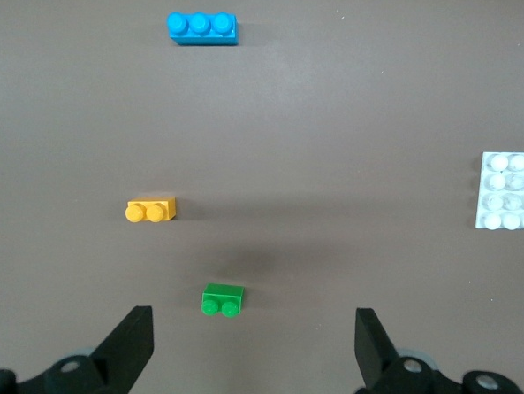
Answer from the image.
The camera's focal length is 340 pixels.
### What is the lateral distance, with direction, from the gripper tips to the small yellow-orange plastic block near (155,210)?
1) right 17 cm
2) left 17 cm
2

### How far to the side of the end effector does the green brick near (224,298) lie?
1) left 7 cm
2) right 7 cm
1

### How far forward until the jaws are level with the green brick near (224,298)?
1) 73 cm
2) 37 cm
2

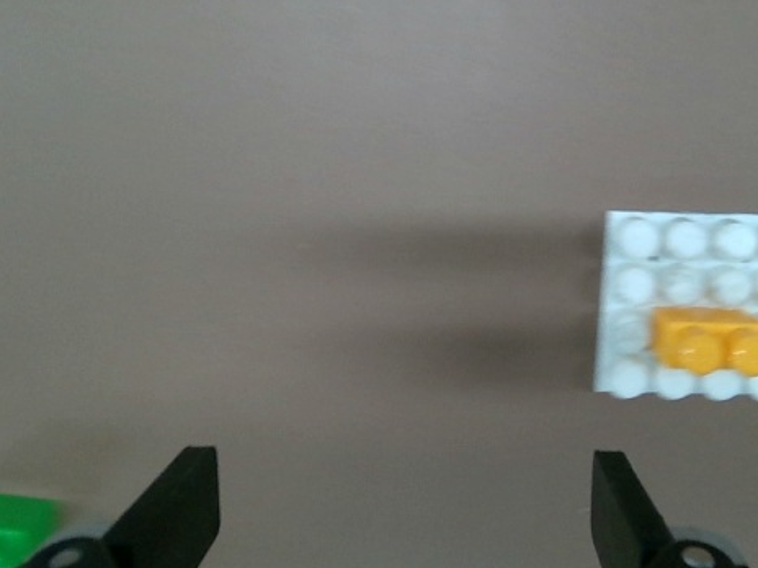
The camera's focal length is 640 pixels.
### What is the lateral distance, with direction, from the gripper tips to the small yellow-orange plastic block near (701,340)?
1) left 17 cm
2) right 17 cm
2

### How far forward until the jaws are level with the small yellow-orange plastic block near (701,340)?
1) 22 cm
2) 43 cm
1

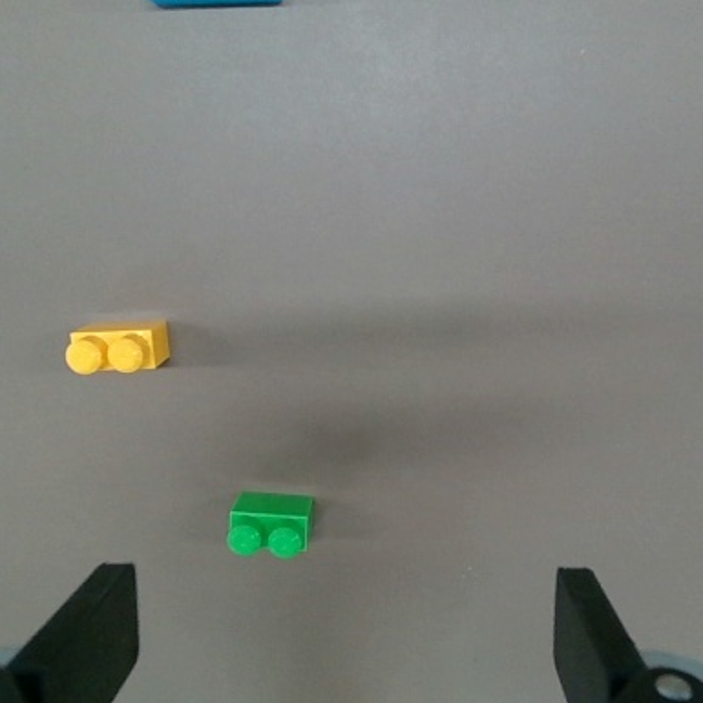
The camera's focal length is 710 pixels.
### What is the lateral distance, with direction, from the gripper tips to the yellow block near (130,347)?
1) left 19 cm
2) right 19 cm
1

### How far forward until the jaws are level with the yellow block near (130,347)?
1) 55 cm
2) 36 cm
2

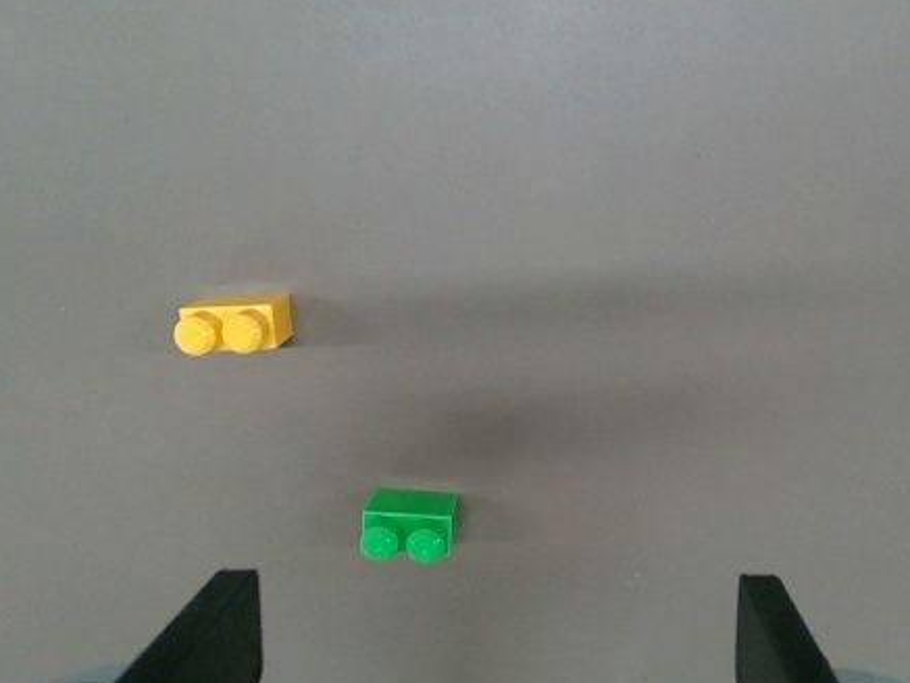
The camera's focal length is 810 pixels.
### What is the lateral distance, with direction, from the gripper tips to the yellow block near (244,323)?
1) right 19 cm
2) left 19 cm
2

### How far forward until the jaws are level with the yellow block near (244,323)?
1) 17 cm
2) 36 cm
2

